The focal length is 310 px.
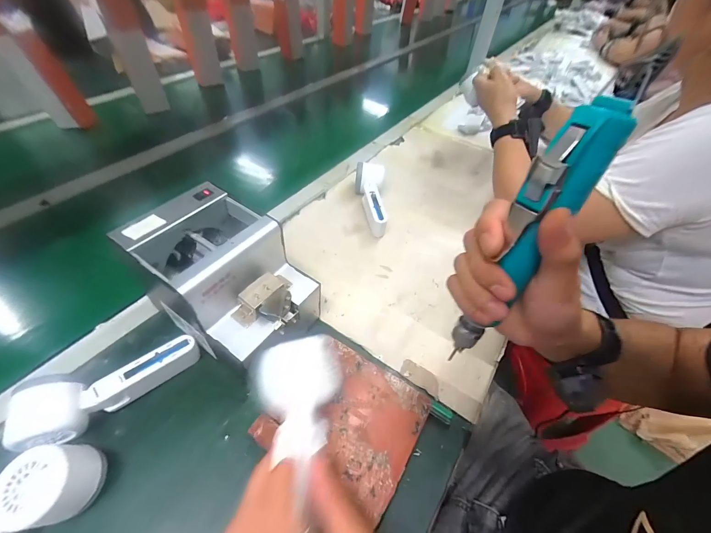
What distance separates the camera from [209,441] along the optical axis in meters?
0.323

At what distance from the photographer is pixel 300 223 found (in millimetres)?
531

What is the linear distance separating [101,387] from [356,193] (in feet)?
1.587

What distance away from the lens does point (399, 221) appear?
56.9 centimetres

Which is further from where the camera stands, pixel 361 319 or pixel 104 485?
pixel 361 319

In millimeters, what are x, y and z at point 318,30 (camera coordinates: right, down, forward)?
(-148, -959, 1247)

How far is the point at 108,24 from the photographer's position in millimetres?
664

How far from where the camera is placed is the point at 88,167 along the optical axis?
0.761 metres

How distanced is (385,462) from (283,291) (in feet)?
0.647

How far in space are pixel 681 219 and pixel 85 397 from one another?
0.723 meters

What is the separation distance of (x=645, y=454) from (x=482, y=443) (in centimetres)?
84.4

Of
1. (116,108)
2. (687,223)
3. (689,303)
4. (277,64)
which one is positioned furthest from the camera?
(277,64)

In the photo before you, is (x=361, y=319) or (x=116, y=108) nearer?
(x=361, y=319)

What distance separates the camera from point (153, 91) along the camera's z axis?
2.486 ft

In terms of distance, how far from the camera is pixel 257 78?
103.6 cm

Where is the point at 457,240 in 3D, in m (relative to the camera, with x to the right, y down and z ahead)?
(0.178, -0.044, 0.531)

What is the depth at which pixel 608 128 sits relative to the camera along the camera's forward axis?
16.7 cm

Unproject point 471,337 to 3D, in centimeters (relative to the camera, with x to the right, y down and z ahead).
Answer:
(9.8, 6.0, 25.8)

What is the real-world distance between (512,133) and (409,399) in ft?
1.539

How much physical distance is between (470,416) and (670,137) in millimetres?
416

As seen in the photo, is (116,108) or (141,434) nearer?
(141,434)

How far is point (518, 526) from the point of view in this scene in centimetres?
35.6

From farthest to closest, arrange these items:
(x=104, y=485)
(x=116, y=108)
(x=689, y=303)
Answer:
1. (x=116, y=108)
2. (x=689, y=303)
3. (x=104, y=485)
